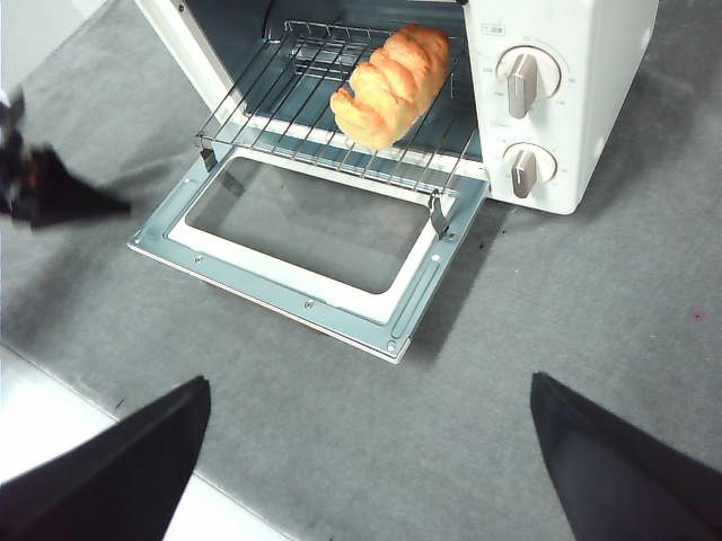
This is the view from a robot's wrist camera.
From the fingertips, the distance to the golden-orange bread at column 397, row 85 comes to 11.6 in.
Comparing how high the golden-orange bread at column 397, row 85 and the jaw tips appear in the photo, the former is higher.
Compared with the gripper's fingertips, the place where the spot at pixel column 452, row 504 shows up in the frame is lower.
